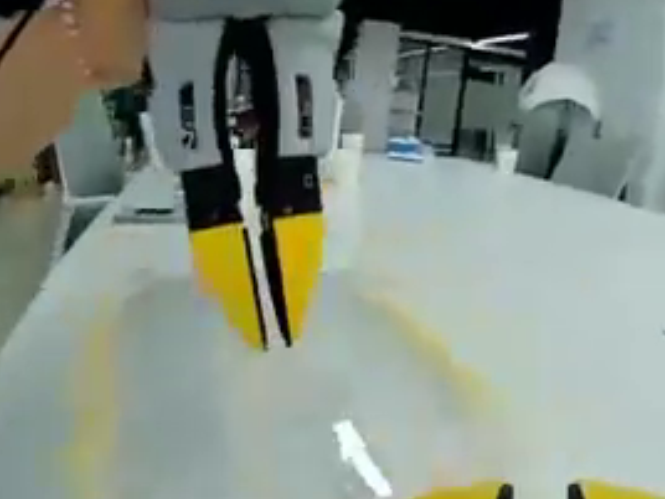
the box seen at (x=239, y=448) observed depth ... 27 centimetres
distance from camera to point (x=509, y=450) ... 26 centimetres
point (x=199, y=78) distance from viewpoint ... 19 centimetres
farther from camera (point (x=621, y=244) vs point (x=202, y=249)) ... Point (x=621, y=244)
